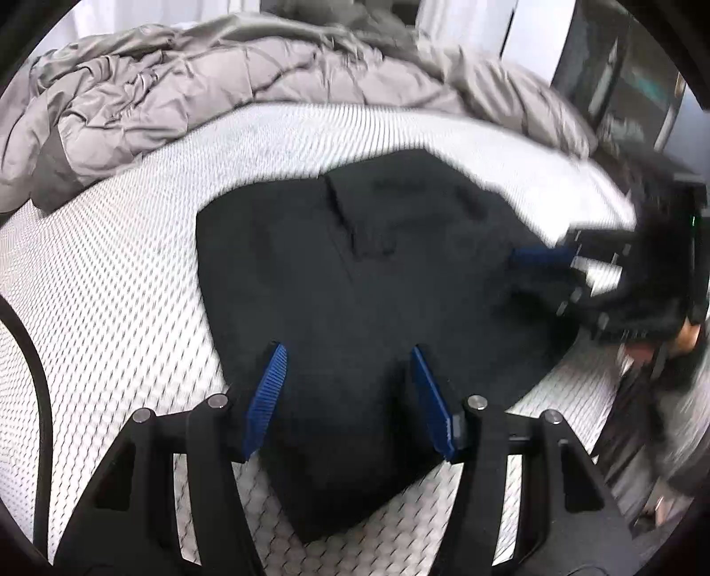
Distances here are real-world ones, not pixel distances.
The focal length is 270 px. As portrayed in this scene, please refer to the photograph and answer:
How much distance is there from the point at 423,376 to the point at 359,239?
12.1 centimetres

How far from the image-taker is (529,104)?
52.0 cm

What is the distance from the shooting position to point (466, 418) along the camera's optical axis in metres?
0.068

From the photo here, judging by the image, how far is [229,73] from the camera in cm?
43.1

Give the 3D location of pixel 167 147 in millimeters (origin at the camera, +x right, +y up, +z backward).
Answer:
(-325, 238, -370)

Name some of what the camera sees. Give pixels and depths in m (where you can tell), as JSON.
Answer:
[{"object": "crumpled grey duvet", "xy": [199, 88], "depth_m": 0.402}, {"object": "white mesh mattress", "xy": [111, 274]}]

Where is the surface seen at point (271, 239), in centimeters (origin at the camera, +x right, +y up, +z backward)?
(-5.5, 2.8, -18.9)

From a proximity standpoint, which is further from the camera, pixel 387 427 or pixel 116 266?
pixel 116 266

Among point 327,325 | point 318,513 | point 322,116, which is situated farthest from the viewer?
point 322,116

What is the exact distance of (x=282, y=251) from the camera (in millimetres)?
184

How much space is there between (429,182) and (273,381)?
0.236 meters

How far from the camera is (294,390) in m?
0.128

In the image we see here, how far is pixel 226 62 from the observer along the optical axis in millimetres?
425

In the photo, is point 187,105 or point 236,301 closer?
point 236,301

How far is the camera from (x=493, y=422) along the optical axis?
62 mm

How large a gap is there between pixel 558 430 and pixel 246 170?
37.2 cm

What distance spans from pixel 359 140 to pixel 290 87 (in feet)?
0.936

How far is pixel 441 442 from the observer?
0.066m
